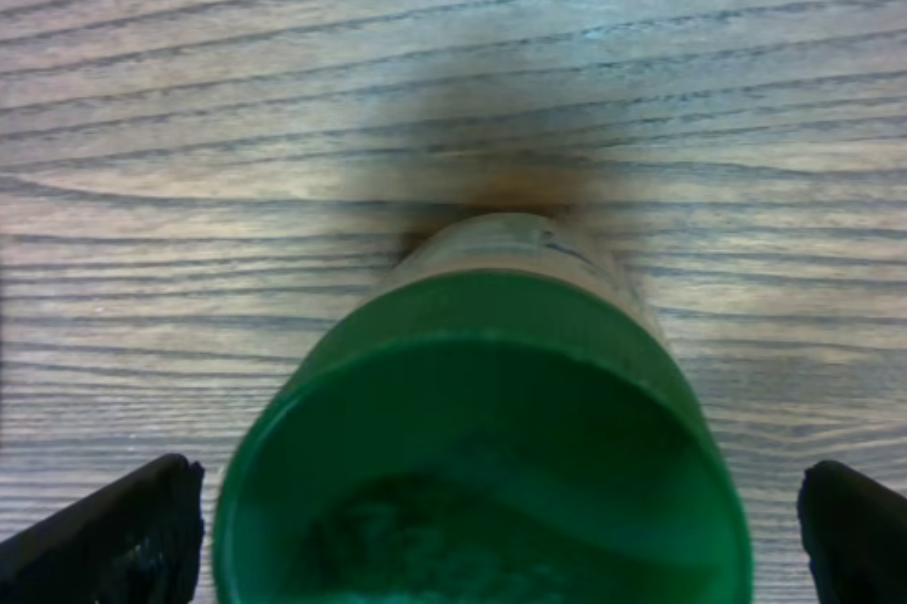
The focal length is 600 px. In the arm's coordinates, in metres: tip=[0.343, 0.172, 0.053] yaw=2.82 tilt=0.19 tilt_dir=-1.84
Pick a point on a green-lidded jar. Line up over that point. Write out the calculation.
Green-lidded jar: at (478, 458)
Going straight down, the gripper lands at: (519, 351)
Offset right in the picture ≈ -0.003 m
Offset up in the picture ≈ 0.020 m (measured in the arm's xy plane; from this camera angle, the point appears below the landing spot)
Picture right, in the arm's axes = (cos(yaw), sin(yaw)) = (cos(2.82), sin(2.82)) = (-0.949, 0.316)
Picture up, in the arm's axes = (-sin(yaw), cos(yaw)) = (-0.316, -0.949)
Move = offset right * picture right + offset up * picture up = -0.003 * (-0.949, 0.316) + 0.020 * (-0.316, -0.949) = (-0.003, -0.020) m
New position = tip + move = (0.343, 0.172) + (-0.003, -0.020) = (0.340, 0.152) m
Distance to move = sqrt((-0.003)^2 + (-0.020)^2) = 0.02022 m
Lined up to begin with (within 0.02 m)? 0.02022 >= 0.02, so no
